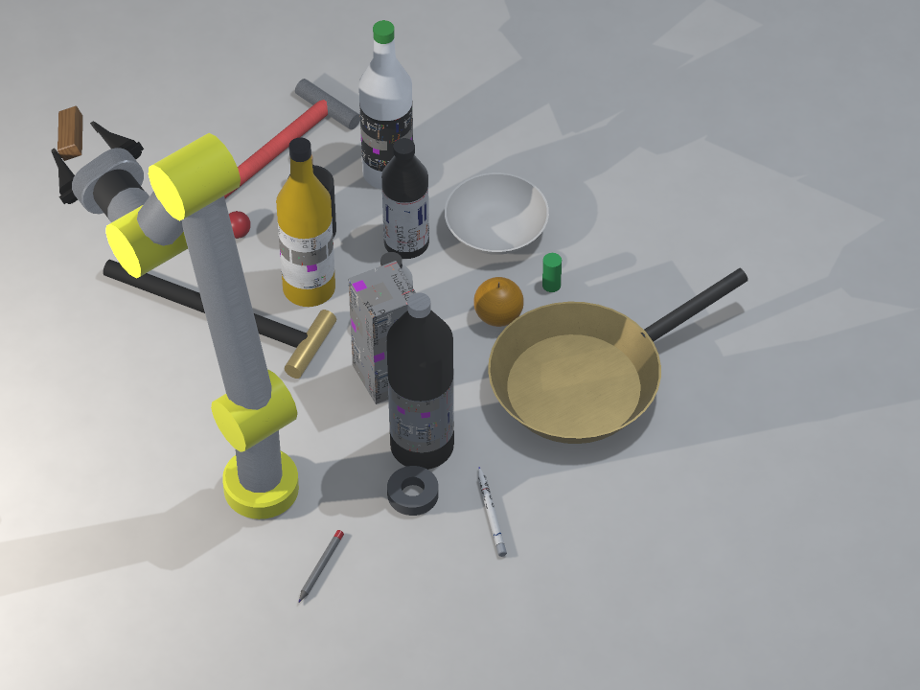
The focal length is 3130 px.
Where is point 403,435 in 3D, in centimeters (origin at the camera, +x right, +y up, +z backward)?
(-7.6, -12.2, -422.3)

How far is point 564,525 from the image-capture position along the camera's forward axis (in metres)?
4.215

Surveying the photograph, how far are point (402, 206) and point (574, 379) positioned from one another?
1.135ft

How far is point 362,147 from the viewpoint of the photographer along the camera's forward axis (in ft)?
14.928

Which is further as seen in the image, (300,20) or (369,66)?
(300,20)

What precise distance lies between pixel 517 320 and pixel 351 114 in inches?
18.68

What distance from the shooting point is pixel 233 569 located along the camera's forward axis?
417.2cm

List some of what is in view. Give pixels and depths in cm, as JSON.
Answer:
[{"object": "marker", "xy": [492, 514], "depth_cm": 421.3}, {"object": "pen", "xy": [321, 564], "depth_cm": 416.4}]

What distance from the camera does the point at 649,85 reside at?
4.716 meters

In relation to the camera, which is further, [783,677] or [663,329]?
[663,329]

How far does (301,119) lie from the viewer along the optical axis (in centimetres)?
464.1

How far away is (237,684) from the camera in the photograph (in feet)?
13.323

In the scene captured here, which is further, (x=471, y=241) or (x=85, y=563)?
(x=471, y=241)

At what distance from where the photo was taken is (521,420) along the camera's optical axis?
431.0 cm

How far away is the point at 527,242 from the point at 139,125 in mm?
635

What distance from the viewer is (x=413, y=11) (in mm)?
4814

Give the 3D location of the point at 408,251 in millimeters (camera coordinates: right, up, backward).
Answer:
(-74, 134, -4494)

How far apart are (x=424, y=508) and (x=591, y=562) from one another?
239 mm
